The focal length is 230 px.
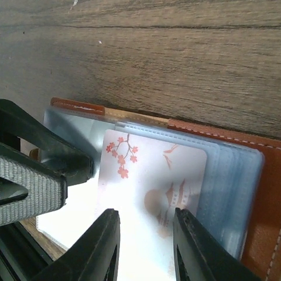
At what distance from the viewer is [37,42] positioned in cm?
19.1

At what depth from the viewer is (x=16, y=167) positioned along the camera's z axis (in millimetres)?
97

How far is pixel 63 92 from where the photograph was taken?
168mm

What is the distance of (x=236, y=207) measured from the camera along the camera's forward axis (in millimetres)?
84

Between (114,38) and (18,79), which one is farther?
(18,79)

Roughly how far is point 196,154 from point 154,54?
0.187 feet

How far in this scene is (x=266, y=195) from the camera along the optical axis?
0.267 ft

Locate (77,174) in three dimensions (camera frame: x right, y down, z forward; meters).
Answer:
(-0.036, 0.019, 0.131)

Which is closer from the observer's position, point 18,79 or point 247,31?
point 247,31

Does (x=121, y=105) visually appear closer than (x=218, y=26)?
No

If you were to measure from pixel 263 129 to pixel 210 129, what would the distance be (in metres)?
0.020

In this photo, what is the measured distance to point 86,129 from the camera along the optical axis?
134mm

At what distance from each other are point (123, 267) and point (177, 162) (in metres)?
0.063

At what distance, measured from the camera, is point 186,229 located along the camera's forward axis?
7.5 centimetres

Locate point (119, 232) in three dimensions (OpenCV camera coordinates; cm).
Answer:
(-0.9, 4.0, 9.8)

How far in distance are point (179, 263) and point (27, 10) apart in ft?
0.750

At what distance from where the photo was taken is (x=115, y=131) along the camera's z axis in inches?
4.57
